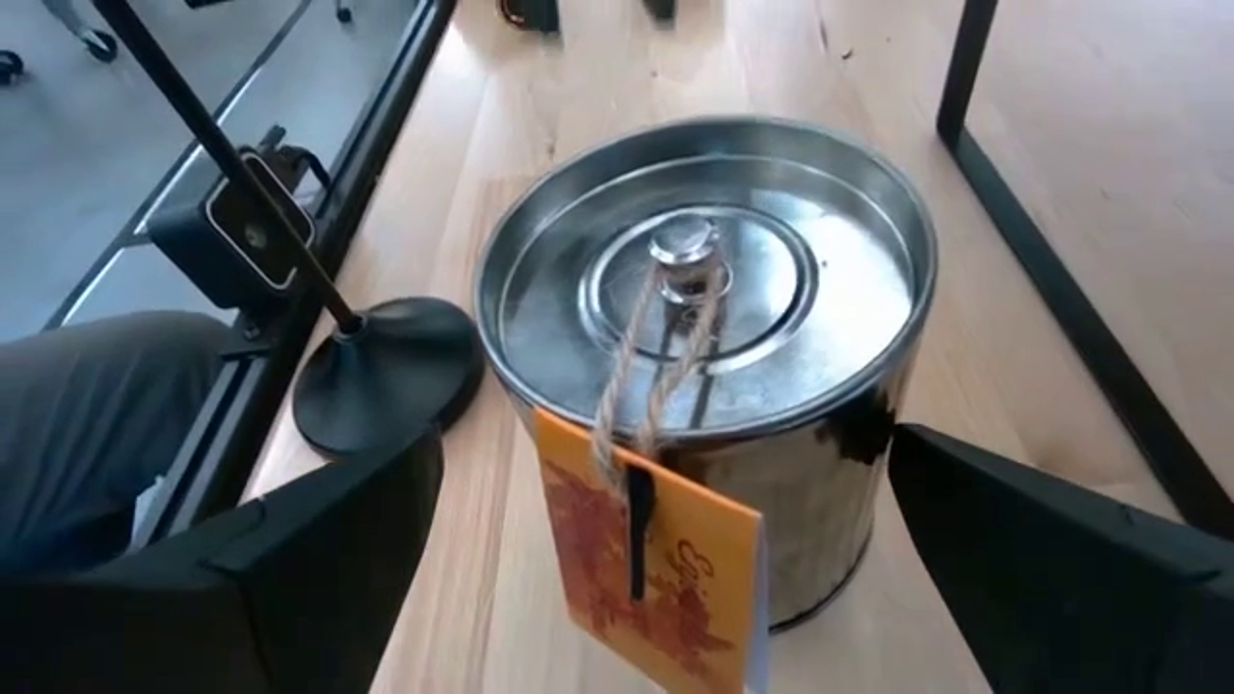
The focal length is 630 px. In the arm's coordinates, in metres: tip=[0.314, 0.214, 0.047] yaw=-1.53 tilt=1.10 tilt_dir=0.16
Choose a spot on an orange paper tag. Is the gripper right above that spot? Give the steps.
Orange paper tag: pixel (654, 567)
Where the gripper would land: (674, 449)
Offset right in the picture ~ -0.002 m
Offset up in the picture ~ -0.025 m
Picture right, in the arm's axes = (cos(yaw), sin(yaw)) = (cos(-1.53), sin(-1.53)) = (0.041, -0.999)
Picture up, in the arm's axes = (-sin(yaw), cos(yaw)) = (0.999, 0.041)
Move = offset right * picture right + offset up * picture up = -0.002 * (0.041, -0.999) + (-0.025) * (0.999, 0.041) = (-0.025, 0.001) m
Goal = tip + move = (0.314, 0.214) + (-0.025, 0.001) = (0.289, 0.215) m
Distance to move = sqrt((-0.025)**2 + 0.001**2) = 0.025 m
Lined up (within 0.02 m)? 0.025 >= 0.02, so no
